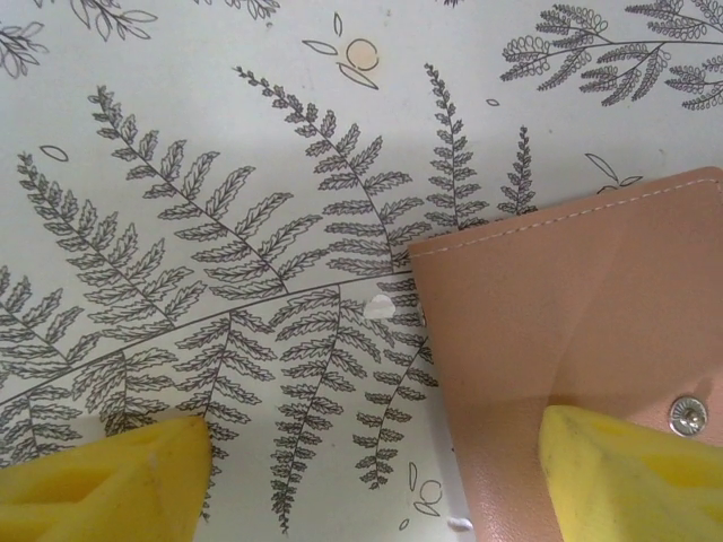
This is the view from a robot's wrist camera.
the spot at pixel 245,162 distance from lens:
10 cm
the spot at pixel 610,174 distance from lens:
12 cm
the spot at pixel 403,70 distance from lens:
10 cm
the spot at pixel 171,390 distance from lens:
9 cm
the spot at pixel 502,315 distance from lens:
9 cm
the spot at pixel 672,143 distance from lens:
12 cm
